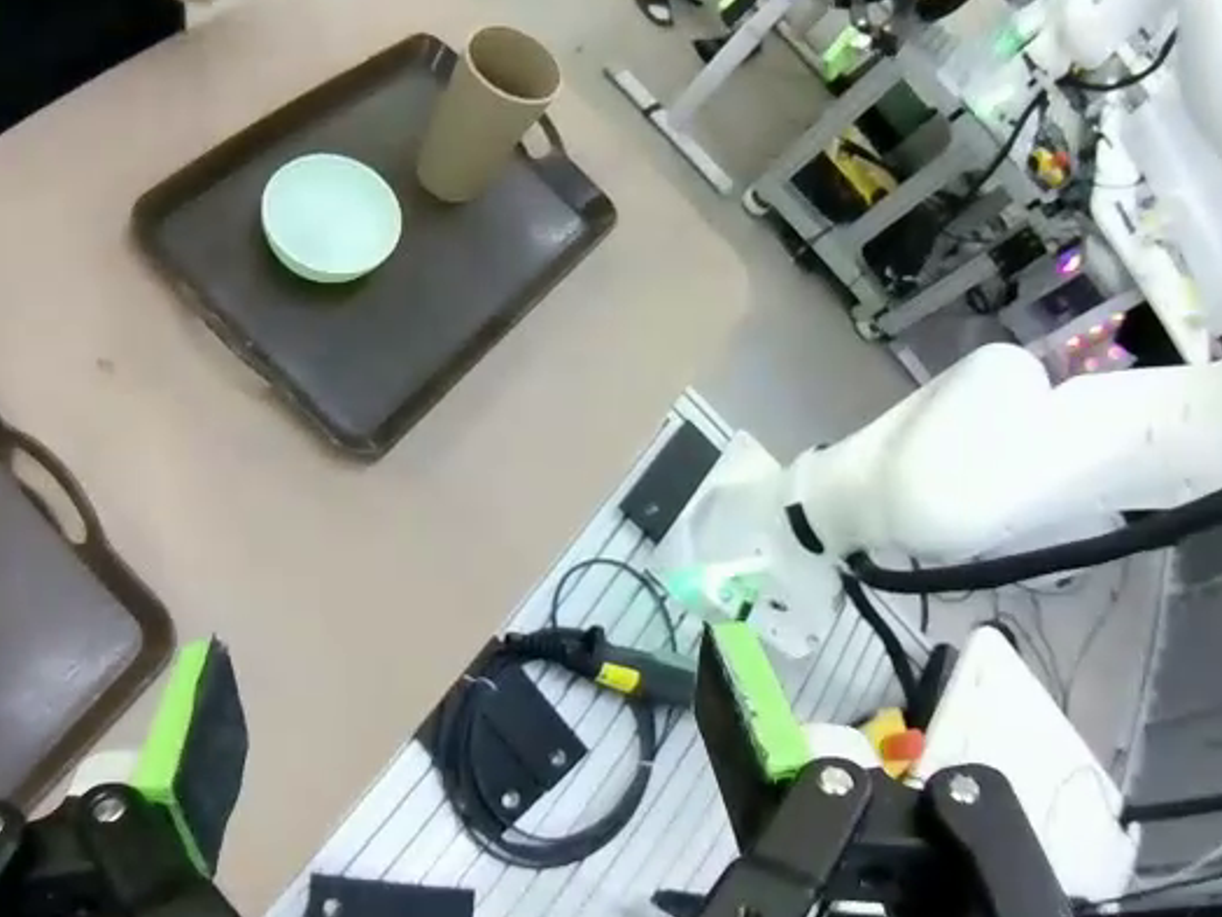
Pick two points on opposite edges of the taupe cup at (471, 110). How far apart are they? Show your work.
Real span ≈ 7.4 cm
Endpoints: (441, 95), (520, 135)
Apparent span = sqrt((520 - 441)^2 + (135 - 95)^2) = 89 px
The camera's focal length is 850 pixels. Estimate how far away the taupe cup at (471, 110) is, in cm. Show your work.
Depth = focal length * real span / apparent span = 850 * 7.4 / 89 = 70.7 cm
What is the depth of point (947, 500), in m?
0.620
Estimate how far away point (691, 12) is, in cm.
260.6
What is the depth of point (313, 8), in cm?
80.3
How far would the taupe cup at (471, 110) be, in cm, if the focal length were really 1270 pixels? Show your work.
Depth = focal length * real span / apparent span = 1270 * 7.4 / 89 = 105.6 cm
